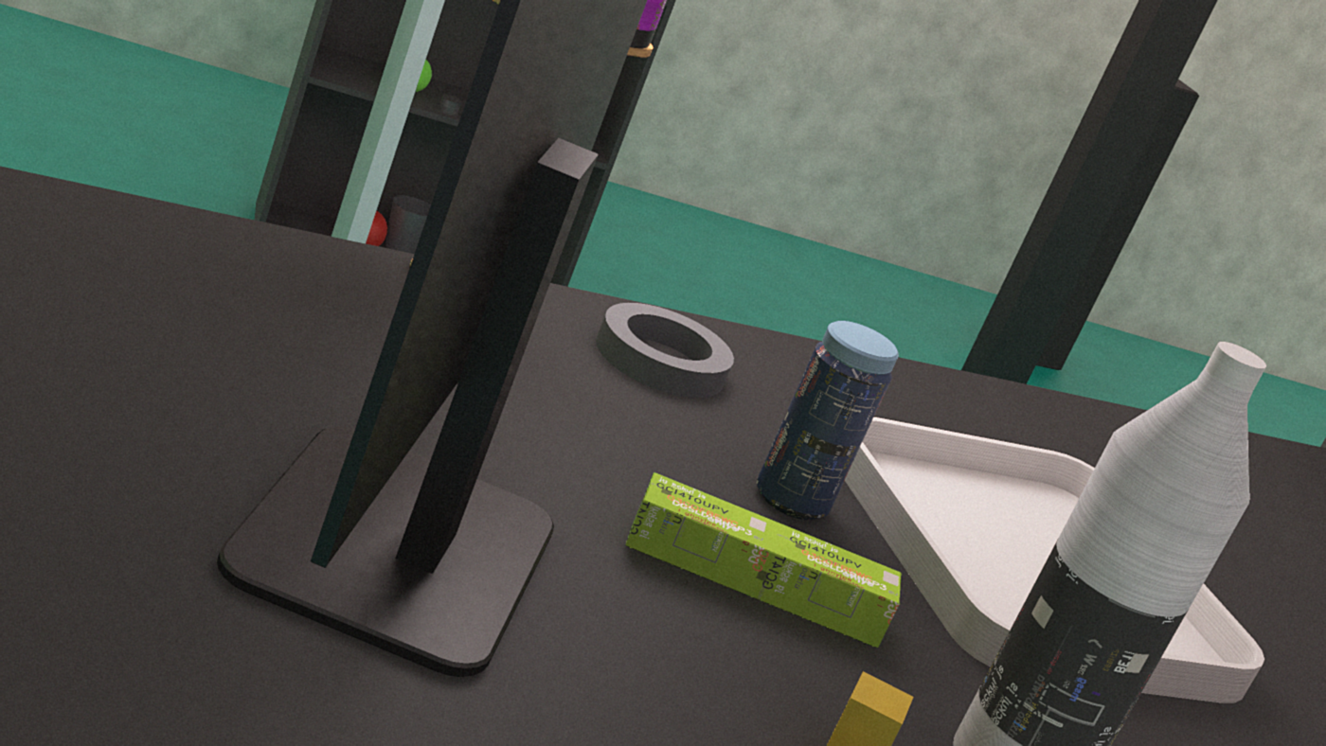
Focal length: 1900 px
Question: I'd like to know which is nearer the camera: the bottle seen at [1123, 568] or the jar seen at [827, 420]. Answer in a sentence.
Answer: It's the bottle.

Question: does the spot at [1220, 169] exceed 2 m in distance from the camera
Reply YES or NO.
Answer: YES

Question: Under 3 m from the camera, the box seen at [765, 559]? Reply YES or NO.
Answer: YES

